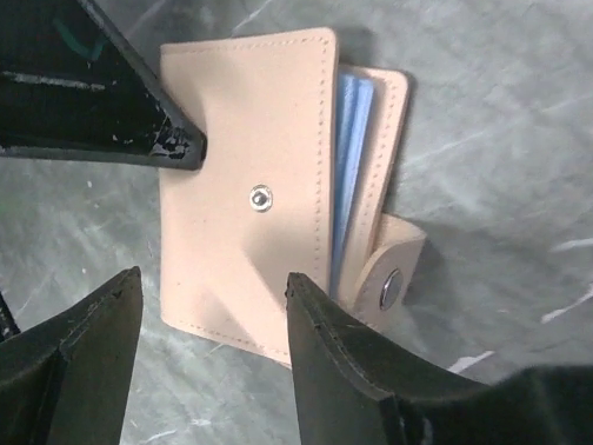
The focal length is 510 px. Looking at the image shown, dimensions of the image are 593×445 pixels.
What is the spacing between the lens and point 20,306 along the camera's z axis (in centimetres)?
28.1

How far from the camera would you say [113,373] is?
0.109m

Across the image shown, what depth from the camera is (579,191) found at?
0.135 metres

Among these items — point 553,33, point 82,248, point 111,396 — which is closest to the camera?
point 111,396

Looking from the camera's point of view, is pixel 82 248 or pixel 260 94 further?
pixel 82 248

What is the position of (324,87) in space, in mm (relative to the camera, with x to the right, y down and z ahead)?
(8, -39, 151)

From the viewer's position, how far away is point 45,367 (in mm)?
74

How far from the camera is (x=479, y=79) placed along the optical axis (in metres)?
0.142

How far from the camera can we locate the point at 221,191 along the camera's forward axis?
17.7 cm

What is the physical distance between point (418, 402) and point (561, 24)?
0.119m

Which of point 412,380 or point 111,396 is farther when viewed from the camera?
point 111,396

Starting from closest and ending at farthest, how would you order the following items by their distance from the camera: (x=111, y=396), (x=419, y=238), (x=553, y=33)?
(x=111, y=396)
(x=553, y=33)
(x=419, y=238)

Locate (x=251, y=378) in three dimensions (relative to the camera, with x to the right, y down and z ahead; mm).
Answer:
(-18, 60, 198)

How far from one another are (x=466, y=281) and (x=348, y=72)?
71 millimetres

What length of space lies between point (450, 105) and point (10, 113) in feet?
0.427

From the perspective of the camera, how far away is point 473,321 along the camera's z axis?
0.152 metres

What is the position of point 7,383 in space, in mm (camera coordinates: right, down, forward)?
(-39, 22, 64)

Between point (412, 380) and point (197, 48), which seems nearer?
point (412, 380)

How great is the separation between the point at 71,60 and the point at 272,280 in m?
0.095

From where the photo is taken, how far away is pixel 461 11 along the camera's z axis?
0.141 metres

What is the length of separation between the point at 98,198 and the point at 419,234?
15.0 centimetres

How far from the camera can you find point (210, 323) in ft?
0.598

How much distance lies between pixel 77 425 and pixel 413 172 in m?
0.112
